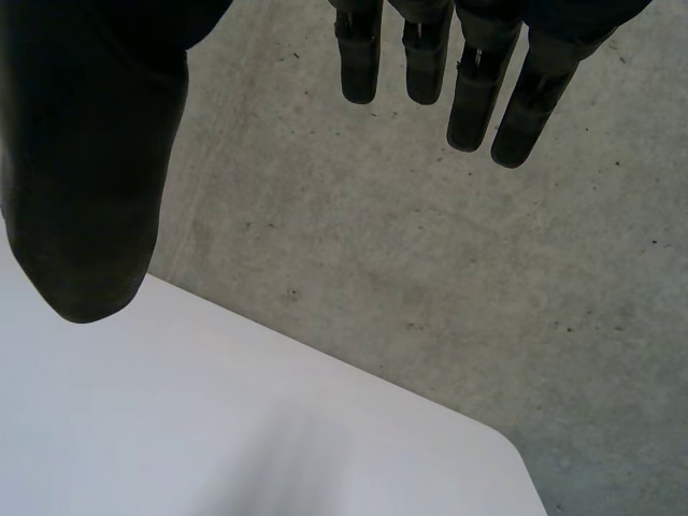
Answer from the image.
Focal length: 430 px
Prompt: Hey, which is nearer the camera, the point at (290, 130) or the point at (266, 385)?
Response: The point at (266, 385)

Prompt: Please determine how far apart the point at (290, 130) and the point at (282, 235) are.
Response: 0.168 meters

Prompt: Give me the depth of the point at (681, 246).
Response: 0.626 meters

